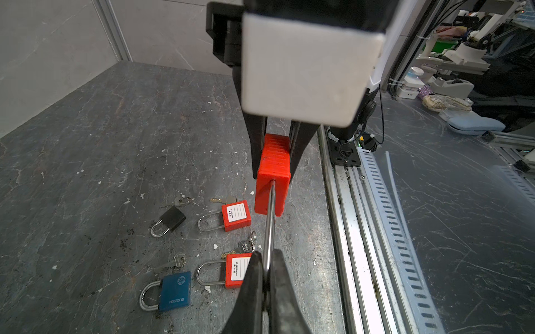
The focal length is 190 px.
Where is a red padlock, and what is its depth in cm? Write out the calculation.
Location: (273, 173)
Opposite edges: (257, 172), (290, 178)
Size in pixels = √((290 - 257)² + (178 - 172)²) = 34 px
True size ≈ 1.9 cm
Depth = focal length × true size / size in pixels = 190 × 1.9 / 34 = 10.6 cm
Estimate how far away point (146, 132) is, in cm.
45.9
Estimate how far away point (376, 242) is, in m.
0.330
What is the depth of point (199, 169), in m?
0.400
